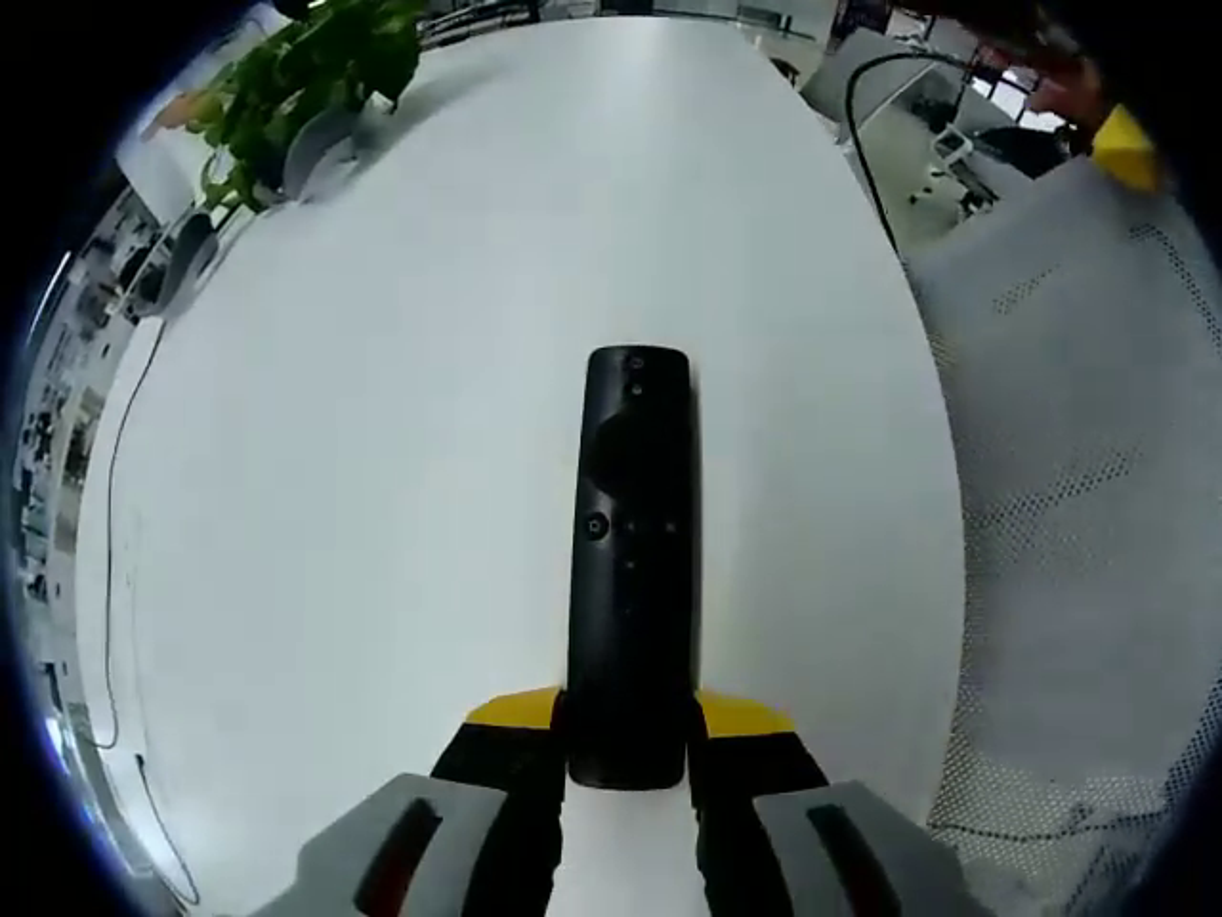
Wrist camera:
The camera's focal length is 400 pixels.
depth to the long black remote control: 103mm.
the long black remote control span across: 36mm.
